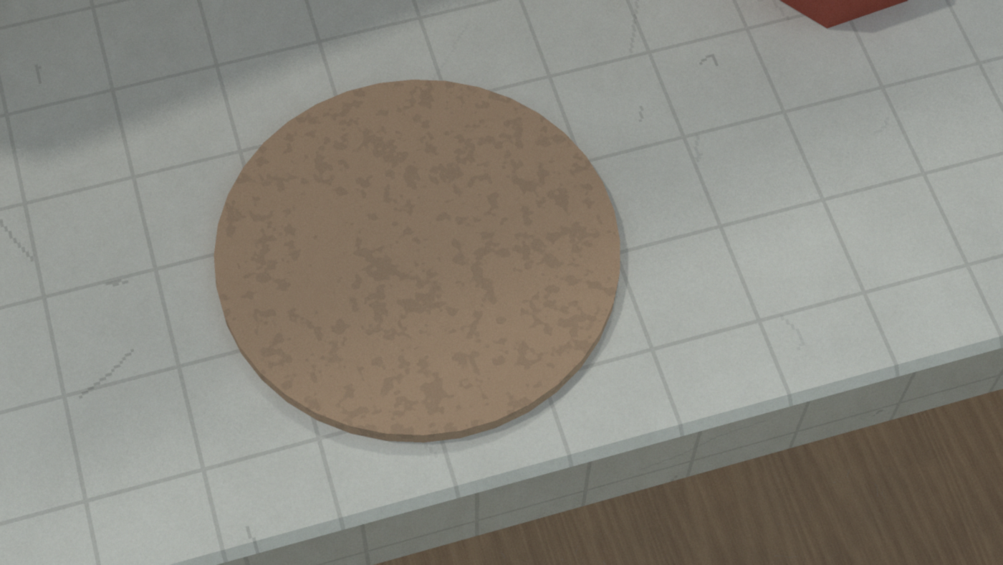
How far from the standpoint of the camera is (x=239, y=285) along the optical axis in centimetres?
39.5

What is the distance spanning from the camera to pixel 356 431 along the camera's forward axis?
1.250ft

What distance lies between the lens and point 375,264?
397mm

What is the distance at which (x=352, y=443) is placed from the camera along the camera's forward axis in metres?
0.382

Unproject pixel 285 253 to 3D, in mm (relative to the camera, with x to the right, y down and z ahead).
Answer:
(-48, -6, 398)

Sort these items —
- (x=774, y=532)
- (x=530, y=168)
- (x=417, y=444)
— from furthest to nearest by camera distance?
(x=774, y=532) → (x=530, y=168) → (x=417, y=444)

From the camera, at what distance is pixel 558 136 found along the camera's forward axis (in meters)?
0.414

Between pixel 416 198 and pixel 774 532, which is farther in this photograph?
pixel 774 532

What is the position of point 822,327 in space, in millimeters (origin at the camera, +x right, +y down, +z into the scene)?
(71, 10, 396)

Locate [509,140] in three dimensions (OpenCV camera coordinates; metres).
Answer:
(0.002, -0.033, 0.413)

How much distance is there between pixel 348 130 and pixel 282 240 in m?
0.032

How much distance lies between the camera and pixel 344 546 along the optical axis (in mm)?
384

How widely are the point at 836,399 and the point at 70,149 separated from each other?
0.599 feet

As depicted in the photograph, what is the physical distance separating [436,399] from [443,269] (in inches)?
1.23

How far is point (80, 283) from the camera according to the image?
399mm

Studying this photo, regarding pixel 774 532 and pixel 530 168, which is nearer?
pixel 530 168

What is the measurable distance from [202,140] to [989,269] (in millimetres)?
181

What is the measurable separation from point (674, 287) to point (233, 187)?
10.2 cm

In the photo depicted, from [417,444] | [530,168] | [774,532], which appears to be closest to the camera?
[417,444]

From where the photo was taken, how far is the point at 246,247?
0.399 meters

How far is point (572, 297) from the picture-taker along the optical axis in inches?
15.52

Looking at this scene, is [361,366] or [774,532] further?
[774,532]

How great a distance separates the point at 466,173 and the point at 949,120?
0.115 metres
